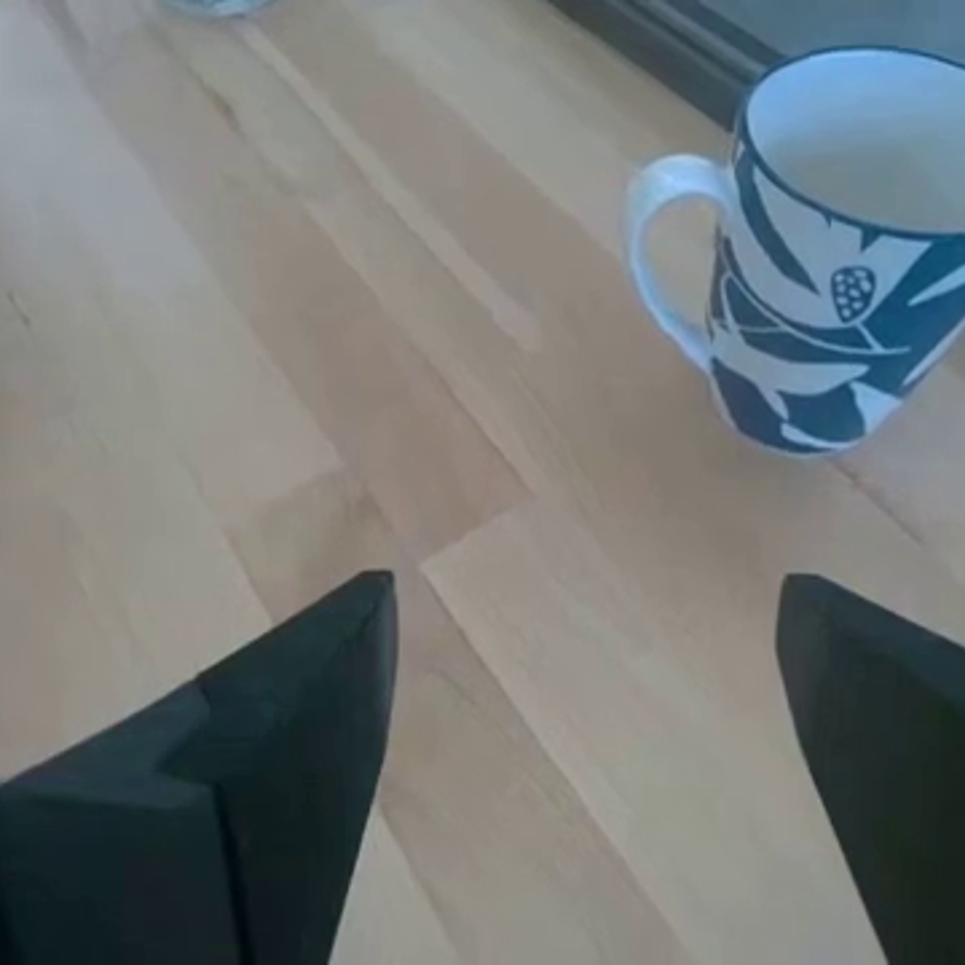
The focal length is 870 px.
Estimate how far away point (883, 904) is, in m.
0.083
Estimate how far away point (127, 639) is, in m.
0.267
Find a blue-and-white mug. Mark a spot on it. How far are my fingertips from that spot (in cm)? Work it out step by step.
Where the fingertips would meet: at (594, 630), depth ≈ 10.9 cm
Blue-and-white mug: at (880, 191), depth ≈ 28.0 cm
Ahead = object depth - fingertip depth = 28.0 - 10.9 = 17.1 cm
Right of the fingertips ≈ 10.9 cm
Down from the fingertips ≈ -11.3 cm
Straight-line distance = sqrt(ahead^2 + right^2 + down^2) = sqrt(17.1^2 + 10.9^2 + (-11.3)^2) = 23.2 cm
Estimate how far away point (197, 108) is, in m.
0.428
